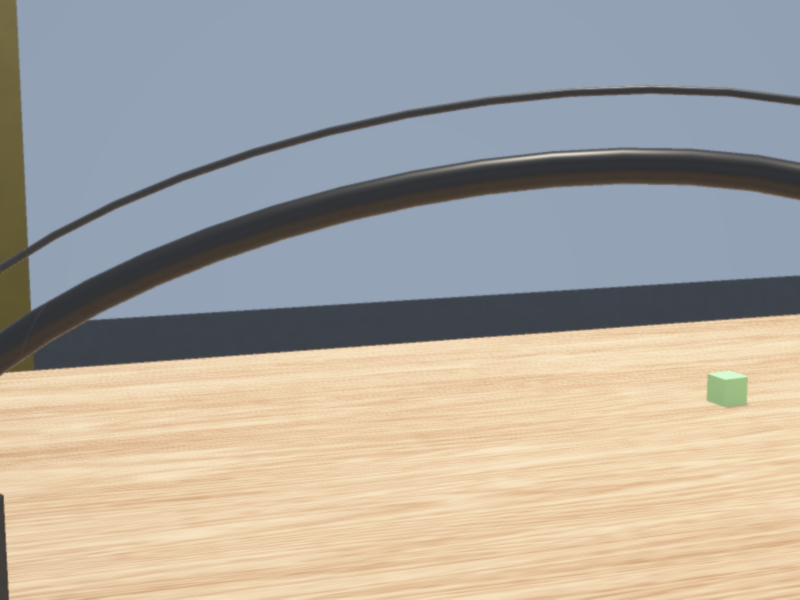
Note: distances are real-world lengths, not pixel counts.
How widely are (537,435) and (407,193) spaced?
1.162ft

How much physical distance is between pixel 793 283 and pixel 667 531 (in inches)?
204.75

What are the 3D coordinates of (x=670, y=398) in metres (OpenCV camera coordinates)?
(0.171, 0.062, 0.896)

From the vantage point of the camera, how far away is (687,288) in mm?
5528

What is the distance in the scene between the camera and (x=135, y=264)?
488 millimetres

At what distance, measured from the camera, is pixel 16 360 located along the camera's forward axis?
48.8 cm

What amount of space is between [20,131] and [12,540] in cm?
180.9

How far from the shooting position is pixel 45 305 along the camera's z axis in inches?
19.23

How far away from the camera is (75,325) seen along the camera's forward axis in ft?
1.607

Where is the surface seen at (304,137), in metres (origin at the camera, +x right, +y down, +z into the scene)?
(-0.036, -0.061, 0.529)

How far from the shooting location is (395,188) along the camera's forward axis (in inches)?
19.08

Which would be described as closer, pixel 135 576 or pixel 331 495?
pixel 135 576

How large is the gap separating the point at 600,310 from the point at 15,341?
466.1 cm

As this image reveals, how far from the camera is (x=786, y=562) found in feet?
2.004

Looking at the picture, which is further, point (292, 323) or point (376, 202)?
point (292, 323)

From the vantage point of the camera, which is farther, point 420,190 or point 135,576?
point 135,576

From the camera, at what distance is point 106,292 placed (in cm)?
48.6
